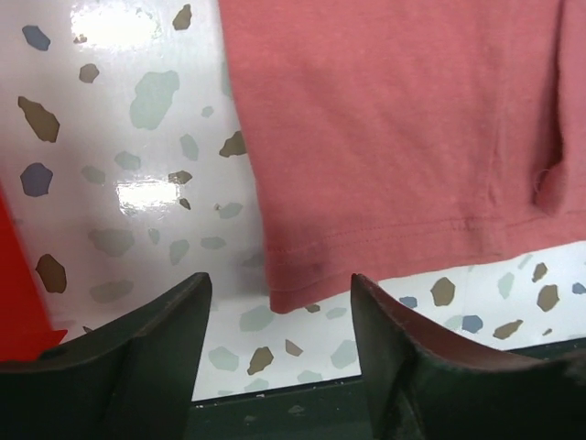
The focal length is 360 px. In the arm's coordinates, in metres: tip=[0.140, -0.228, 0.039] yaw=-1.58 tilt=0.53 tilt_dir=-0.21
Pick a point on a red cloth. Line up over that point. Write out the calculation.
Red cloth: at (414, 128)
Going straight down, the gripper lands at: (274, 253)
Error right in the image ≈ 0.067 m
Error up in the image ≈ 0.060 m
Image right, in the arm's axes = (cos(yaw), sin(yaw)) = (cos(-1.58), sin(-1.58)) = (-0.009, -1.000)
Image up, in the arm's axes = (-sin(yaw), cos(yaw)) = (1.000, -0.009)
Move = error right × image right + error up × image up = 0.067 × (-0.009, -1.000) + 0.060 × (1.000, -0.009) = (0.059, -0.068) m
Target = tip + move = (0.140, -0.228) + (0.059, -0.068) = (0.199, -0.296) m
Length of the move = √(0.059² + (-0.068)²) = 0.090 m
Lined up before the move (within 0.02 m)? 0.090 ≥ 0.02, so no
